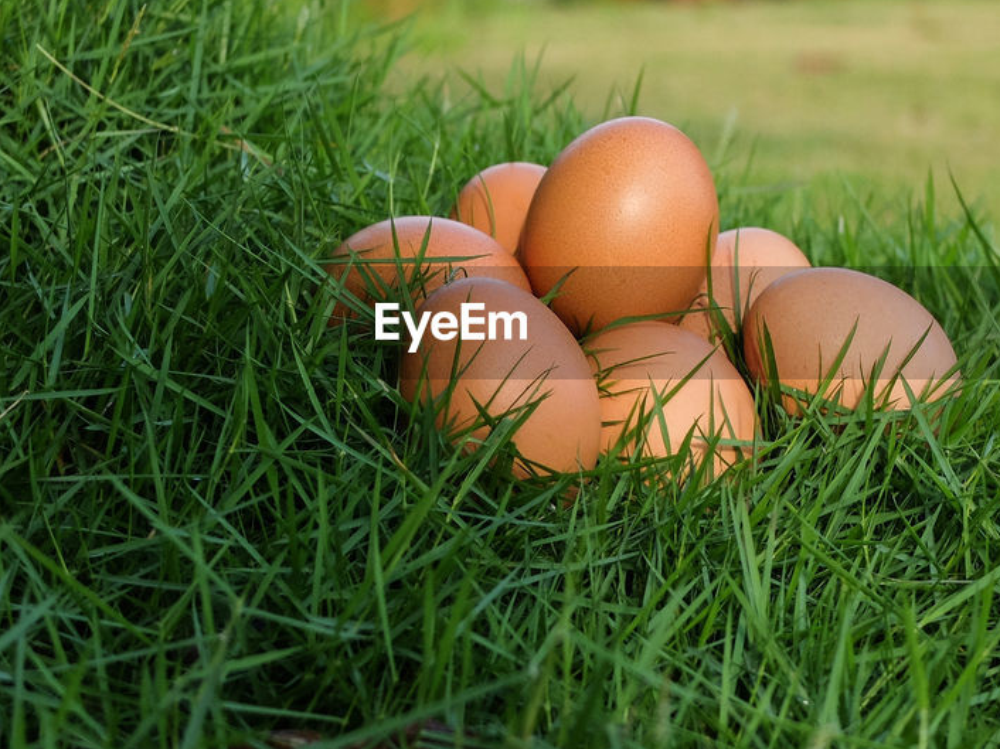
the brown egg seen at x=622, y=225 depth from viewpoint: 20.2 inches
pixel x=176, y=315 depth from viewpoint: 19.3 inches
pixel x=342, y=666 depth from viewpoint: 17.1 inches
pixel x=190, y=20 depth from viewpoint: 25.2 inches
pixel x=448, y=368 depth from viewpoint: 19.1 inches
